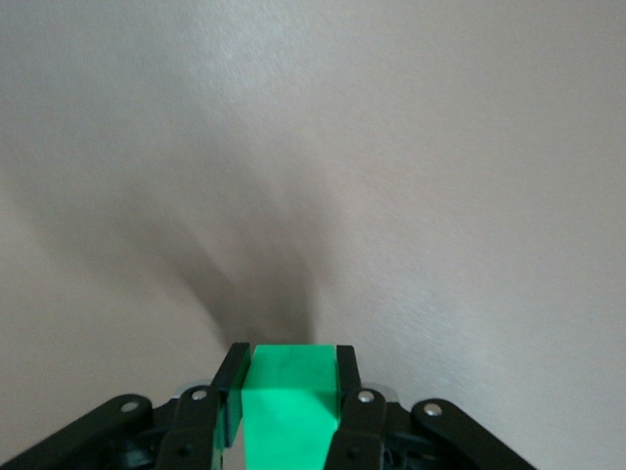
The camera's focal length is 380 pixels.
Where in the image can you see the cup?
This photo doesn't show any cup.
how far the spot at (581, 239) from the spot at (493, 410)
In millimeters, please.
92 mm.
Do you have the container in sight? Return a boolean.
False
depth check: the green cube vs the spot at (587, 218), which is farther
The spot at (587, 218).
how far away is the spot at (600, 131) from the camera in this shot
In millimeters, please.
167 mm.
